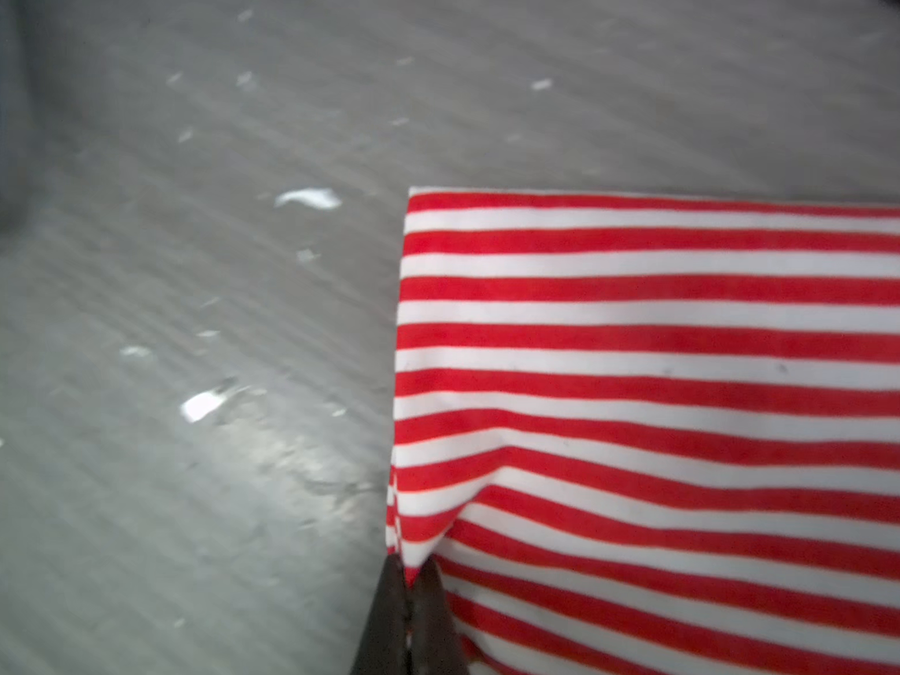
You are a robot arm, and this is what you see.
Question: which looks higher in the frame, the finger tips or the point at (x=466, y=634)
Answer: the finger tips

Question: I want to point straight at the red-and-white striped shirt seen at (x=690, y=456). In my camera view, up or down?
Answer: up

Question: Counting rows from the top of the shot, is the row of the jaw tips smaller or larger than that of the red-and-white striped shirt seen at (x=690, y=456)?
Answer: larger

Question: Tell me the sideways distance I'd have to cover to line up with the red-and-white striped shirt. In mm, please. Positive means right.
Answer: 60

